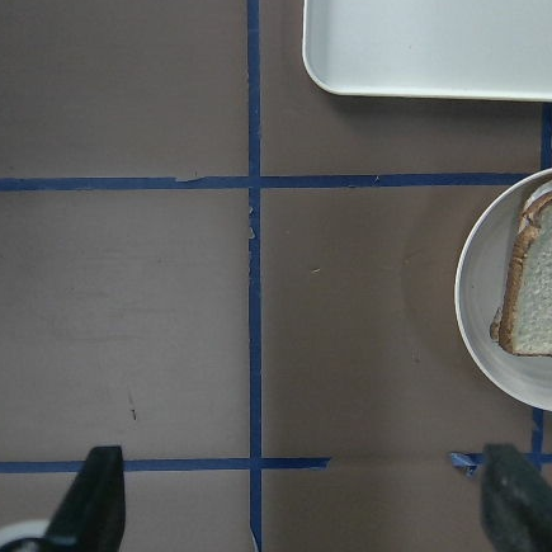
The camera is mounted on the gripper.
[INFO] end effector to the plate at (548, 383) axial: 320 mm.
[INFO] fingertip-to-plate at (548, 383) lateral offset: 230 mm right.
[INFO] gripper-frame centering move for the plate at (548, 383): 230 mm right / 90 mm down.
